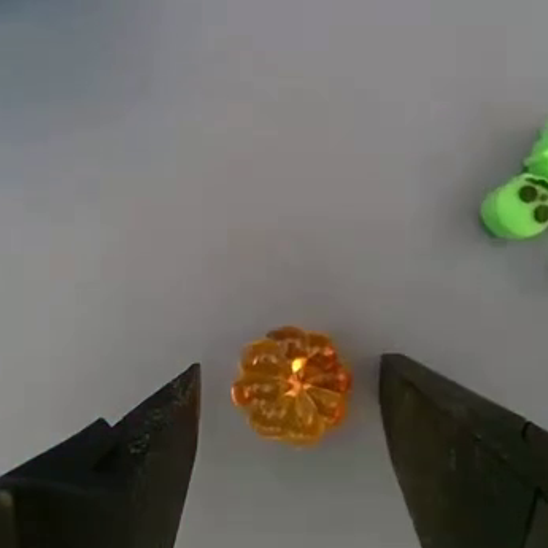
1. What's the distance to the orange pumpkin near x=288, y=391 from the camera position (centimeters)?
About 10.1 cm.
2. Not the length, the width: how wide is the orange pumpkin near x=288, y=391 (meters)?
I'd estimate 0.021 m.
